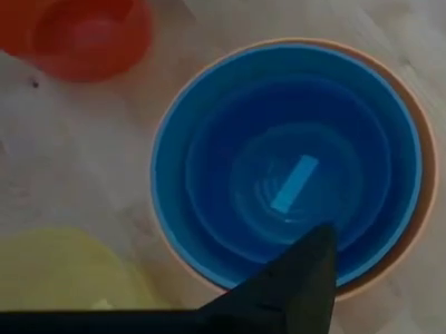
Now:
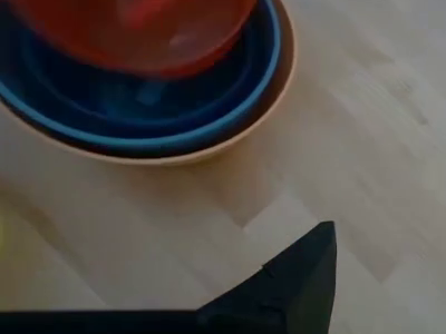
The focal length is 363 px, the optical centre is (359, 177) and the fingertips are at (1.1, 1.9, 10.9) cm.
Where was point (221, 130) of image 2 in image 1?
[364, 275]
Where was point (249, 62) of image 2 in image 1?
[385, 193]
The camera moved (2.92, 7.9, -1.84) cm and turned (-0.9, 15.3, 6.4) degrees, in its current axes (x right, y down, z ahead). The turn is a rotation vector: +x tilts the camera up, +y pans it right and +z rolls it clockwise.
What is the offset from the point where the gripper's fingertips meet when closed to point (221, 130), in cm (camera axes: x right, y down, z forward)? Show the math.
In image 1: (364, 275)
Lens distortion: small
With the camera's turn undone = (364, 275) rotated by (0.9, -15.3, -6.4) degrees = (277, 276)
Parallax in y = 276 - 130 = 146 px
Pixels from centre = 276 - 177 = 99 px
Depth = (focal length * move down - pixels from centre * move ahead) / parallax = (363 * 7.9 - 99 * (-1.84)) / 146 = (2867.7 - (-182.16)) / 146 = 3049.86 / 146 = 20.9 cm
Right of the camera = (x - centre x) * depth / focal length = (221 - 359) * 20.9 / 363 = -7.9 cm
Down from the camera = (y - centre y) * depth / focal length = (130 - 177) * 20.9 / 363 = -2.7 cm
Offset = (right, down, depth) - fingertips = (-7.9, -2.7, 20.9) - (1.1, 1.9, 10.9) = (-9.0, -4.6, 10.0) cm
If I closed now, would that point be between the fingertips? no
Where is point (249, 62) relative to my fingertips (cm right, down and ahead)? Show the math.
In image 1: (385, 193)
Lens distortion: small
With the camera's turn undone = (385, 193) rotated by (0.9, -15.3, -6.4) degrees = (289, 190)
Parallax in y = 190 - 62 = 128 px
Pixels from centre = 190 - 177 = 13 px
Depth = (focal length * move down - pixels from centre * move ahead) / parallax = (363 * 7.9 - 13 * (-1.84)) / 128 = (2867.7 - (-23.92)) / 128 = 2891.62 / 128 = 22.6 cm
Right of the camera = (x - centre x) * depth / focal length = (249 - 359) * 22.6 / 363 = -6.8 cm
Down from the camera = (y - centre y) * depth / focal length = (62 - 177) * 22.6 / 363 = -7.2 cm
Offset = (right, down, depth) - fingertips = (-6.8, -7.2, 22.6) - (1.1, 1.9, 10.9) = (-7.9, -9.1, 11.7) cm
If I closed now, would that point be between the fingertips? no
